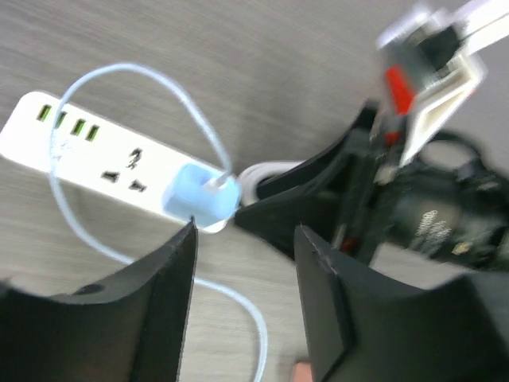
1. If the photo were rotated 360 degrees, which side would the socket at (103,157) end up on, right or left?
A) left B) right
A) left
2. If a wiper moved leftward across the whole photo, which would it pass later, the socket at (103,157) or the plug at (193,195)?
A) the socket B) the plug
A) the socket
